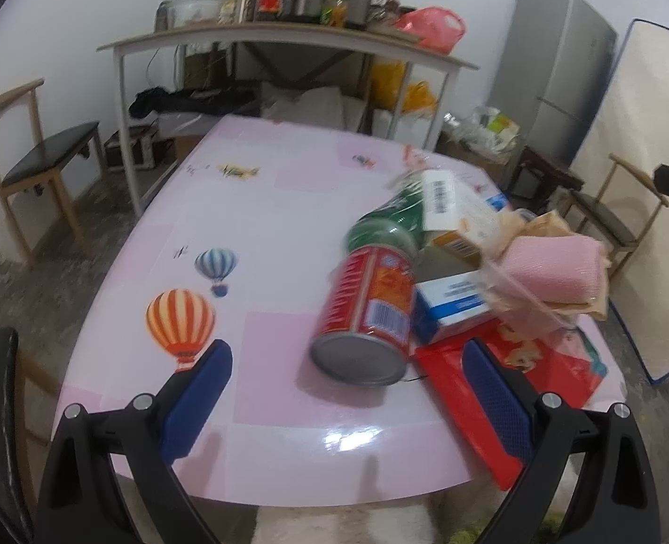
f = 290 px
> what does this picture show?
a two-fingered gripper reaches over a pale pink table with a cluster of packages and containers on it, in a room with chairs and a fridge.
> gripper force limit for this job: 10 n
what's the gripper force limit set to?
10 n
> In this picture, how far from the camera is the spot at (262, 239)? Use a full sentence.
The image puts the spot at (262, 239) at a depth of 29.4 centimetres.
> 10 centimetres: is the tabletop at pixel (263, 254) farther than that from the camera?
Yes.
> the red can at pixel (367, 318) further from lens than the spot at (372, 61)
No.
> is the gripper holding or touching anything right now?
nothing, it looks empty
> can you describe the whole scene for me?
a pink and white table printed with hot air balloons has a red can, a green bottle, small boxes, a red bag and a pink bundle grouped on its right side. two dark gripper fingers with blue pads come in from the bottom. behind it are a cluttered side table, some wooden chairs and a grey fridge.
